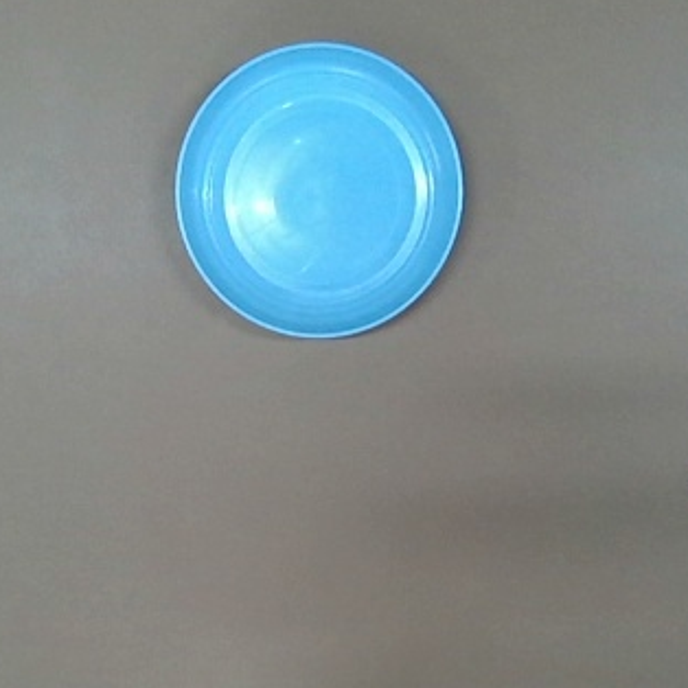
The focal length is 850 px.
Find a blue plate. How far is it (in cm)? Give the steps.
Position in the image: (320, 187)
Edges: (319, 42), (319, 338)
Size in pixels = 338 - 42 = 296 px
Actual size ≈ 20.1 cm
Distance = focal length · actual size / size in pixels = 850 · 20.1 / 296 = 57.7 cm
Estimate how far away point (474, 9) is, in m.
0.592
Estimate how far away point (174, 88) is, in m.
0.603
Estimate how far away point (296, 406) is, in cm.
64.0
